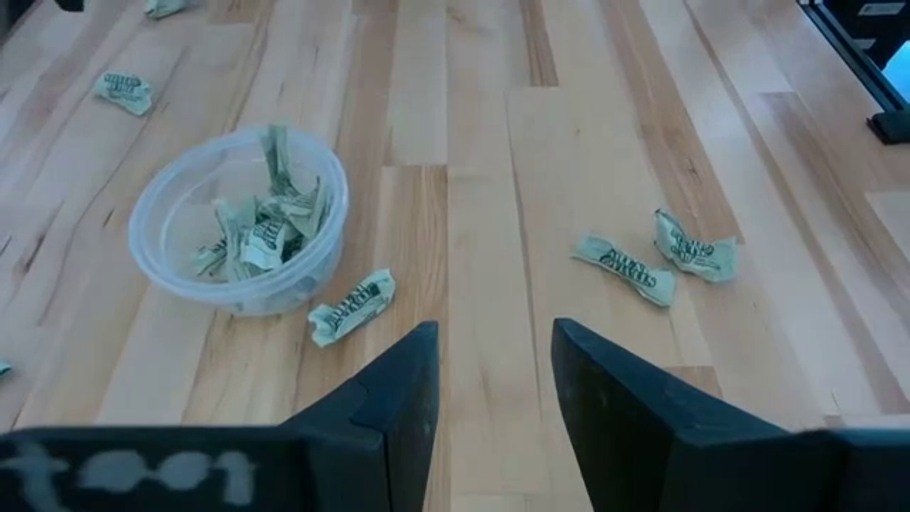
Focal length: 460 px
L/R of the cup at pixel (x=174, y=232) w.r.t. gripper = left
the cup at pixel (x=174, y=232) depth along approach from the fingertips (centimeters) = 13.6
